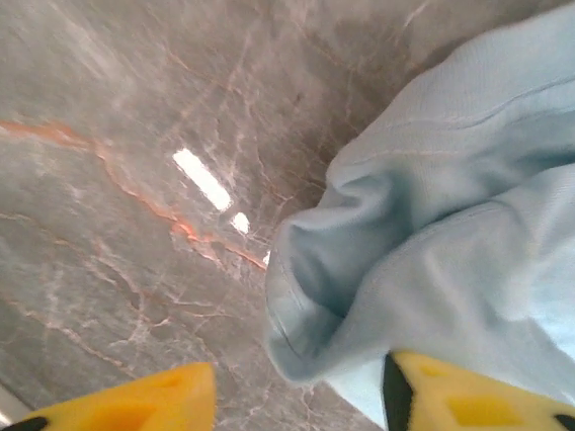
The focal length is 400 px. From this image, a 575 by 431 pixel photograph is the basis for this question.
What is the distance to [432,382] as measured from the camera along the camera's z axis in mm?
74

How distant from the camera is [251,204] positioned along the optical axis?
0.420ft

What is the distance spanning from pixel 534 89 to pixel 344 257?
0.067 meters

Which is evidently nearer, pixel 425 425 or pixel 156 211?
pixel 425 425

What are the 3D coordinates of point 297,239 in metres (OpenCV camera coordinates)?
(0.003, 0.007, 0.118)

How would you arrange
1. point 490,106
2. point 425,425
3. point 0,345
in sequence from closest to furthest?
point 425,425
point 490,106
point 0,345

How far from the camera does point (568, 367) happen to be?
121mm

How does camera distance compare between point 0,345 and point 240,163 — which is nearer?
point 240,163

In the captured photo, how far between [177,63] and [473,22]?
81 mm

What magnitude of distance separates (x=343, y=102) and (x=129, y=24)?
65 millimetres

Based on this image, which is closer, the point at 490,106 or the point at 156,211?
the point at 490,106

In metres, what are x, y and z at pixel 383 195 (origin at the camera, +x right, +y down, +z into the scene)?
(0.027, -0.006, 0.113)

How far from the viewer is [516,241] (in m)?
0.108

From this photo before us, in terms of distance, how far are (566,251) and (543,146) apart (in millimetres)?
30

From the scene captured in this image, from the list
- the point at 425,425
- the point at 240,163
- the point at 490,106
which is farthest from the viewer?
the point at 240,163

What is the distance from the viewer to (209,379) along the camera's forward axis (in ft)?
0.296

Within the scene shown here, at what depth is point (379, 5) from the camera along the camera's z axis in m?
0.104

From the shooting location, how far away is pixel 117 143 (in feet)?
0.419

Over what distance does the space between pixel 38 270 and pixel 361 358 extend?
0.123m

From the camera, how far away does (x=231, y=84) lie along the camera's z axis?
0.381 ft

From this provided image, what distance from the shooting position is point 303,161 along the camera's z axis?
12.1 centimetres

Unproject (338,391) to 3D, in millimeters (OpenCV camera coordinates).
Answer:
(18, 61, 136)

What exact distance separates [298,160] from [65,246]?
0.300 feet
